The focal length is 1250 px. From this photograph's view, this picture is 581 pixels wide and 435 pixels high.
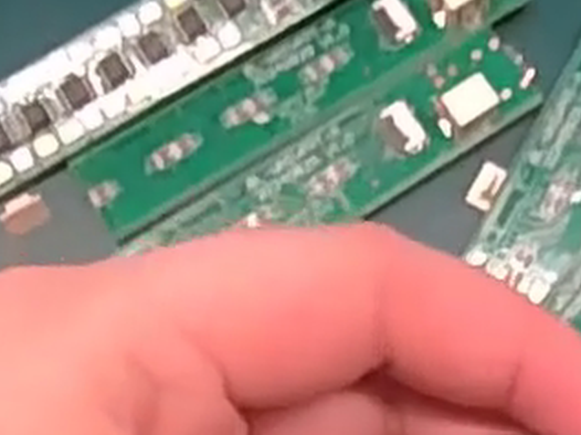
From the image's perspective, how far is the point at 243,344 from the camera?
5.20 inches

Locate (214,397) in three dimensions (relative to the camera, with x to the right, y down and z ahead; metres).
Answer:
(-0.008, 0.019, 0.130)

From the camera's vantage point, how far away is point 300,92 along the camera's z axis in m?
0.213

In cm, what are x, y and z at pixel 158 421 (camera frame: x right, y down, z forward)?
(-1.3, 2.0, 12.6)

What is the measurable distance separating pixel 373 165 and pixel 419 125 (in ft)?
0.033

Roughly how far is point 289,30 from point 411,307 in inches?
3.45

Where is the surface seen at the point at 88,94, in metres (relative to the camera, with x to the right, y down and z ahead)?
(-0.034, -0.021, 0.214)

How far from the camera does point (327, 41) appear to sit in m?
0.216

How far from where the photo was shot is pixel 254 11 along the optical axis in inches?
8.42

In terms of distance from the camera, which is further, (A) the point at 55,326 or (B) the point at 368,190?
(B) the point at 368,190

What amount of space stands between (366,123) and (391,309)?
0.078 m

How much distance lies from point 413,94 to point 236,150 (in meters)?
0.032

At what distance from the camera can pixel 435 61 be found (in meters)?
0.214

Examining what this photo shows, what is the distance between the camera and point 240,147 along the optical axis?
211 mm

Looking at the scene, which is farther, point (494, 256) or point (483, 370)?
point (494, 256)

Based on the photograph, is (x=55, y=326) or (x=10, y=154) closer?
(x=55, y=326)

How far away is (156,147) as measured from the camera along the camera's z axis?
212 mm

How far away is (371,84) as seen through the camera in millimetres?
213

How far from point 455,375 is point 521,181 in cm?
7.4

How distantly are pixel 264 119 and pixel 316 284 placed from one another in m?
0.080

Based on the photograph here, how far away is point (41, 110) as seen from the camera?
0.702 feet
